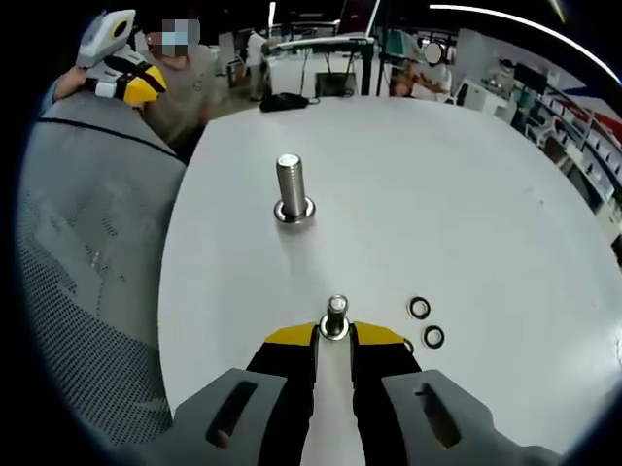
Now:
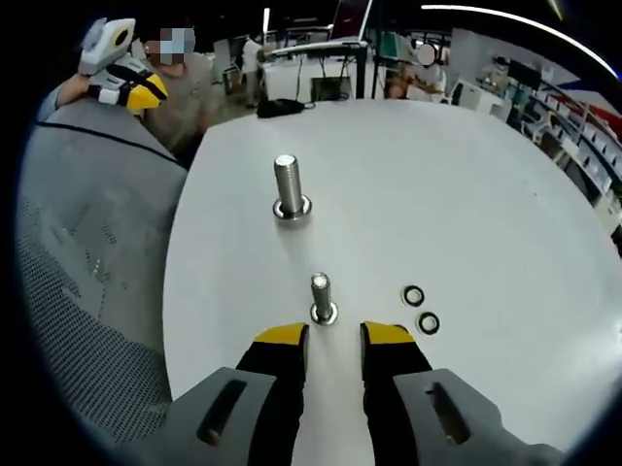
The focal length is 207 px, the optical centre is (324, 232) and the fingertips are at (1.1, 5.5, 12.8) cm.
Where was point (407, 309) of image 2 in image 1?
[413, 321]
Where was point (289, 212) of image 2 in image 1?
[291, 215]
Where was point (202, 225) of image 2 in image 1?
[200, 223]
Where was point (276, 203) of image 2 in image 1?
[278, 204]
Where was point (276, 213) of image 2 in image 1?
[277, 215]
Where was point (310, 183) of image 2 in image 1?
[313, 182]
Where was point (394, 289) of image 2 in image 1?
[399, 300]
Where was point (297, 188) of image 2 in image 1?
[301, 190]
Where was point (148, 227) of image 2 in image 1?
[147, 220]
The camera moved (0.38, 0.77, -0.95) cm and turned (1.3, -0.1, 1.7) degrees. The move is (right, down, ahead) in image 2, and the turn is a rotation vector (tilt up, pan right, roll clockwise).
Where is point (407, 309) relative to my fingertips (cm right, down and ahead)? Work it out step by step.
Match in image 1: (413, 321)
Lens distortion: too large to triangulate
Estimated depth ≈ 14.2 cm
Right of the camera ≈ 6.4 cm
Down from the camera ≈ 5.9 cm
From the fingertips = (right, down, depth) - fingertips = (6.4, 5.9, 14.2) - (1.1, 5.5, 12.8) = (5.3, 0.4, 1.4) cm
Is that point where the fingertips would close? no
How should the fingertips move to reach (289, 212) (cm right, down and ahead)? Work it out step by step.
Match in image 1: (291, 215)
Lens distortion: small
Corrected for the turn = (291, 215) rotated by (-1.3, 0.1, -1.7) degrees = (291, 221)
Shift in y = 221 - 212 = 9 px, too small to triangulate
Estimated depth ≈ 18.4 cm
Right of the camera ≈ -3.2 cm
Down from the camera ≈ -1.9 cm
From the fingertips = (right, down, depth) - fingertips = (-3.2, -1.9, 18.4) - (1.1, 5.5, 12.8) = (-4.3, -7.4, 5.6) cm
Is that point where the fingertips would close? no
